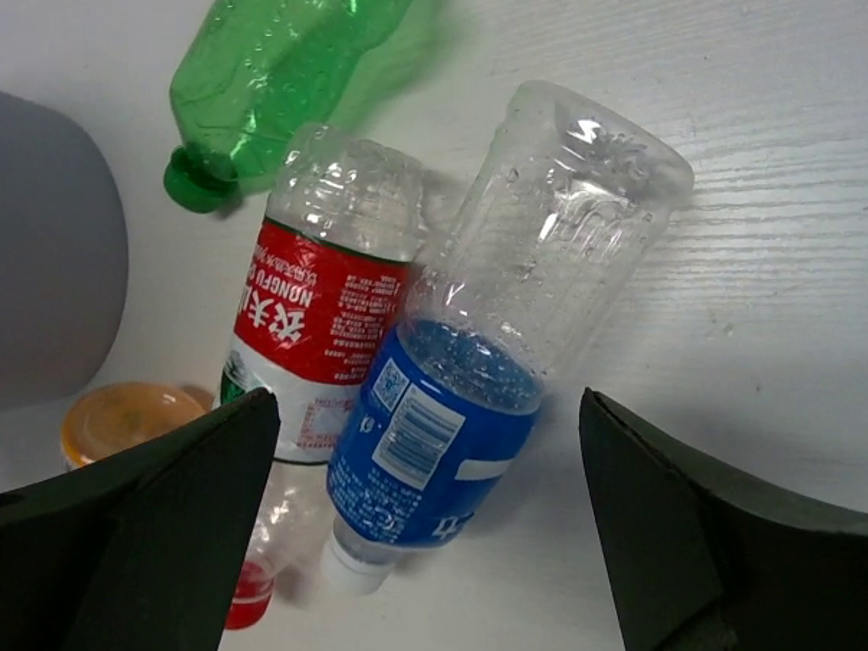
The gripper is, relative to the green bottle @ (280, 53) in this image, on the right.
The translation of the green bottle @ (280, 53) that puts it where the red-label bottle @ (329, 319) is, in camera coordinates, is 0.024 metres right, 0.108 metres down and 0.016 metres back.
